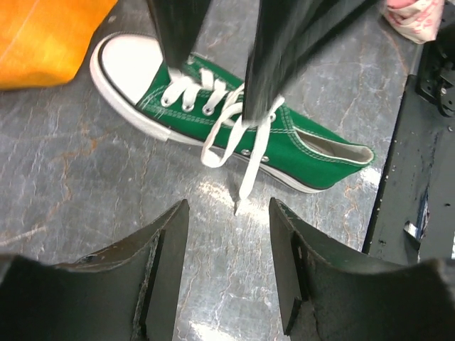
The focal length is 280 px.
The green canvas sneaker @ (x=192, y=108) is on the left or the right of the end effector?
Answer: Left
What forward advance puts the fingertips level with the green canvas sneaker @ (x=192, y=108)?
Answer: 11.1 centimetres
